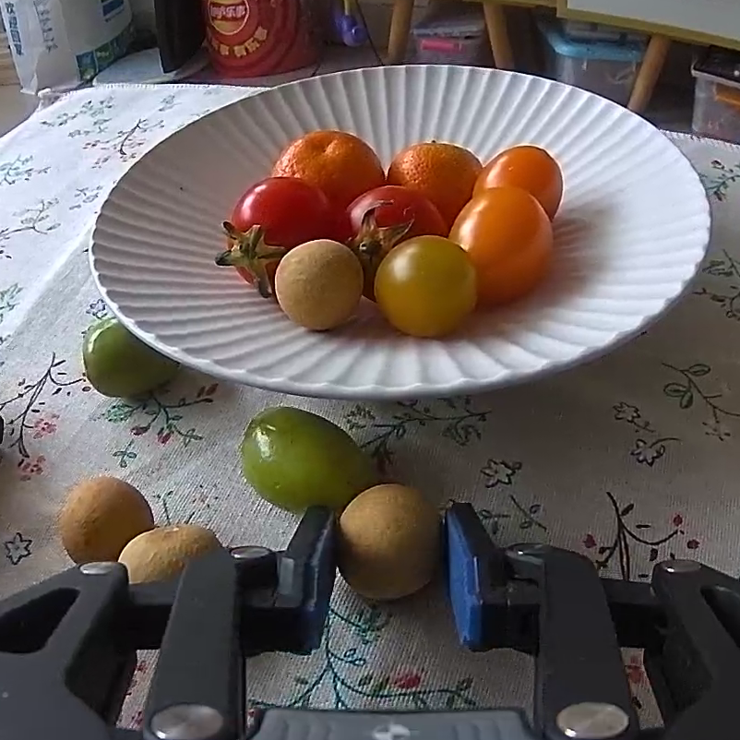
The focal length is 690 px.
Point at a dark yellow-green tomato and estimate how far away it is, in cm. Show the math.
Location: (299, 458)
Opposite edges: (266, 498), (338, 426)
Apparent size = sqrt((338 - 266)**2 + (498 - 426)**2) = 102 px
Actual size ~ 2.7 cm
Distance from the camera = focal length * actual size / apparent size = 690 * 2.7 / 102 = 18.3 cm
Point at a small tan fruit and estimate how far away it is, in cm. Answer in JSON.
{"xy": [391, 528], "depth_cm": 12.9}
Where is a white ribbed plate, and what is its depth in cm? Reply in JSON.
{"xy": [632, 228], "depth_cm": 21.2}
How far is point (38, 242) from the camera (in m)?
0.292
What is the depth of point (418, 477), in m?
0.182
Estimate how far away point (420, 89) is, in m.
0.295
